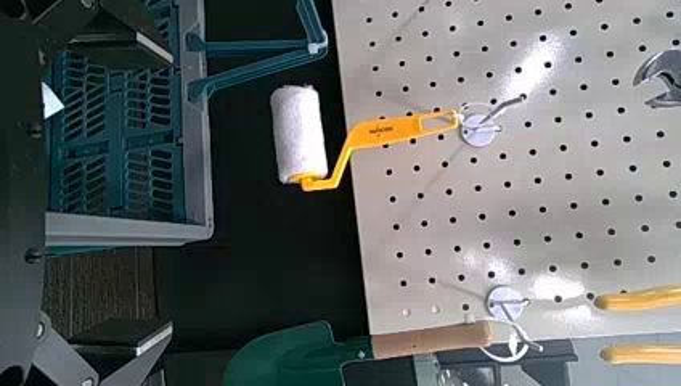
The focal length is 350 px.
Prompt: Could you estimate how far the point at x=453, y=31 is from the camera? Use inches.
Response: Maybe 14.6 in.

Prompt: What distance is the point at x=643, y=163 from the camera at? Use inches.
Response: It's about 13.0 in away.

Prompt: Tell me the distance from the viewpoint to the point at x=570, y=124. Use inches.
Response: Somewhere near 13.5 in.

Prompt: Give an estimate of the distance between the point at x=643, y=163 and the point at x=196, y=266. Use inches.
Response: Roughly 19.0 in in a straight line.

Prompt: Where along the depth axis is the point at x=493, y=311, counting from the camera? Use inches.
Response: I'd estimate 13.2 in.

